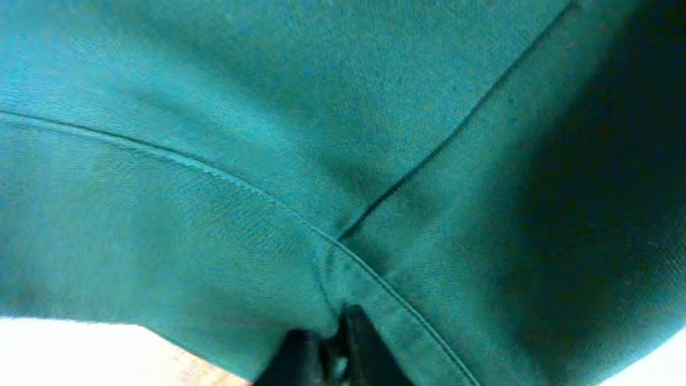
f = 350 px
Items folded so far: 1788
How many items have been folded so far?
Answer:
So far, 1788 items have been folded.
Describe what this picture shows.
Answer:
It is a close-up of teal fabric with stitched seams filling most of the view, with something dark at the bottom edge and a bright background in the lower corners.
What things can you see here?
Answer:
I can see a piece of fabric with seams, a dark object at the bottom edge, and a bit of pale surface.
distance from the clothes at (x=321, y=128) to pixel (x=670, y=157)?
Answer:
~9.8 centimeters
